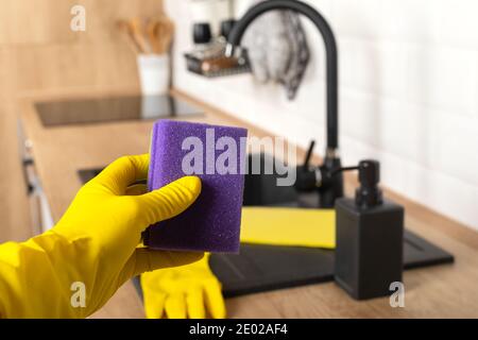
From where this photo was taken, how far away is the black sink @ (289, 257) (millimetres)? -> 1500 millimetres.
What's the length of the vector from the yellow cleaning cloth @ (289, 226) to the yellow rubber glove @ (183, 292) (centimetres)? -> 30.1 centimetres.
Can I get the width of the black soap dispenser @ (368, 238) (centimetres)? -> 8.1 centimetres.
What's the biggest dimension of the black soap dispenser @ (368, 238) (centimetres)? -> 16.6 centimetres.
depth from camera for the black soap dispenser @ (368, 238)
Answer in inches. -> 53.4 inches.
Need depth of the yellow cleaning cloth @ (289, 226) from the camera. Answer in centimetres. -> 161.0 centimetres.
